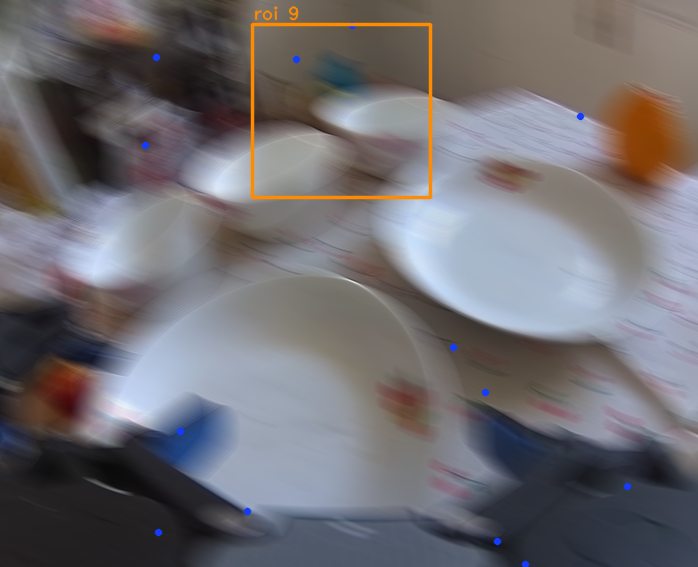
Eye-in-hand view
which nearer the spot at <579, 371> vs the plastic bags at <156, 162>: The spot at <579, 371>.
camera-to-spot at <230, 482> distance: 0.17 meters.
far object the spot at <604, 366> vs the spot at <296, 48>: The spot at <296, 48>.
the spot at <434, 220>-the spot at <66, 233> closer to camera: The spot at <434, 220>.
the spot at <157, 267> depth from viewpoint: 0.23 meters.
